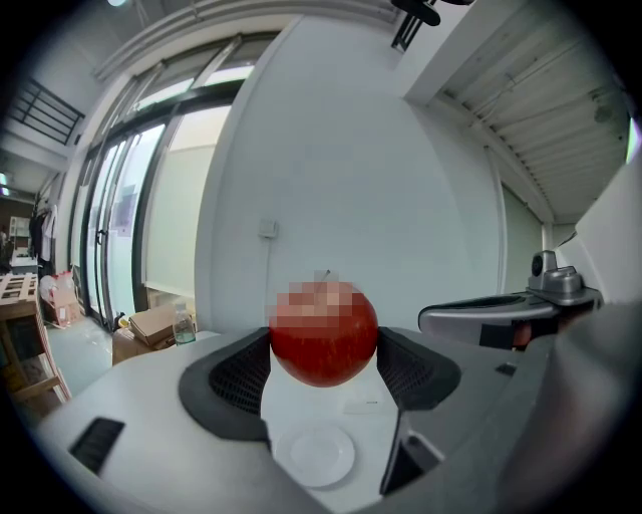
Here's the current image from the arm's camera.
- Please tell me the depth of the spot at pixel 285,164 as seen from the camera. Report lengths in centimetres. Roughly is fine.
- 68 cm, roughly.
- Depth-wise, the spot at pixel 440,175 or the spot at pixel 251,218: which comes first?
- The spot at pixel 251,218 is nearer the lens.
- The spot at pixel 291,251 is less than 28 cm from camera, true? (Y/N)
- N.
